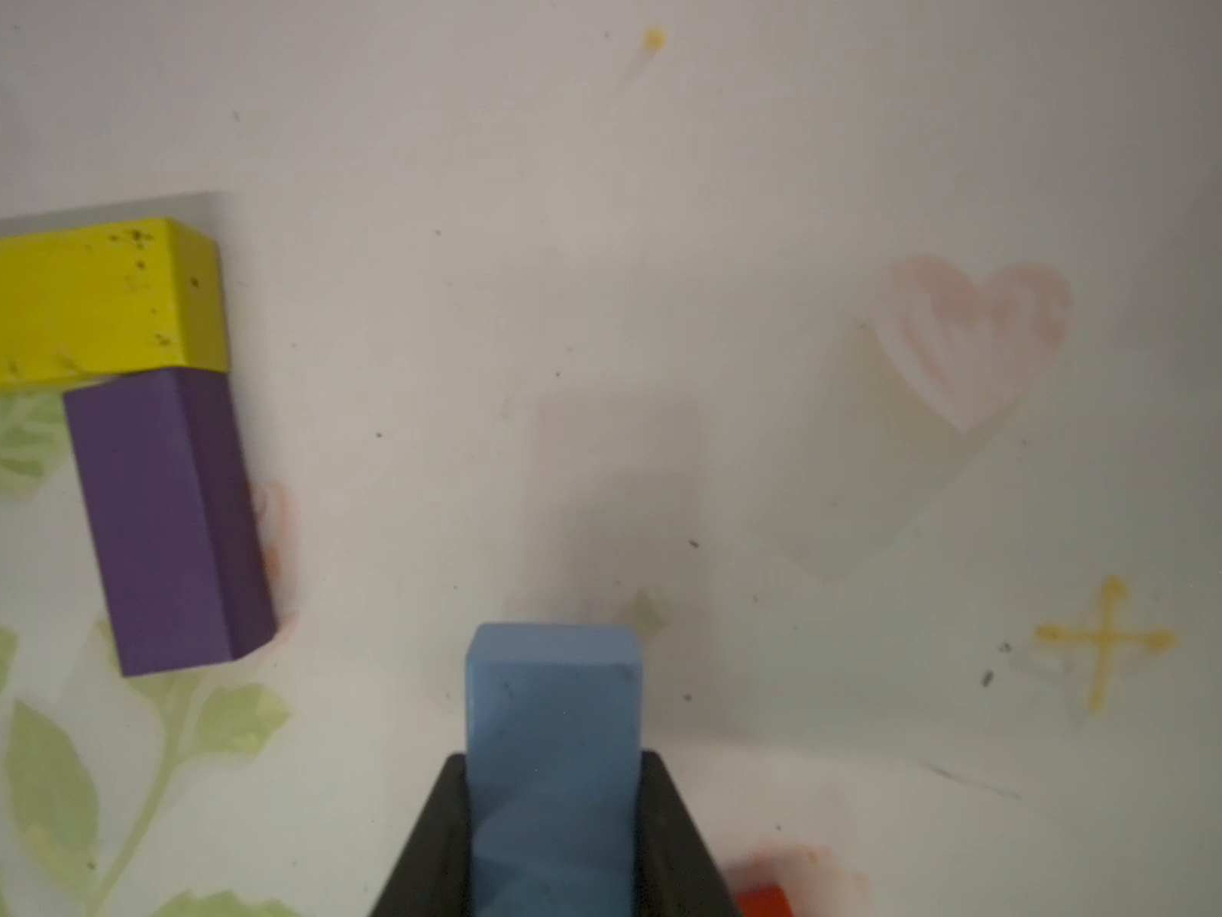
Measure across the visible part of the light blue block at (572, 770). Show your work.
True size ~ 3.0 cm
Opposite edges: (467, 770), (639, 770)
Apparent size = 639 - 467 = 172 px
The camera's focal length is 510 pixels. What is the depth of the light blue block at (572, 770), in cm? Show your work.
Depth = focal length * true size / apparent size = 510 * 3.0 / 172 = 8.9 cm
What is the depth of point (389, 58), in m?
0.113
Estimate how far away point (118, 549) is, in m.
0.114
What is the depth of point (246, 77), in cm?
11.7
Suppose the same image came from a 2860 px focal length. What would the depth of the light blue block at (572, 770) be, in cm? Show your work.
Depth = focal length * true size / apparent size = 2860 * 3.0 / 172 = 49.9 cm
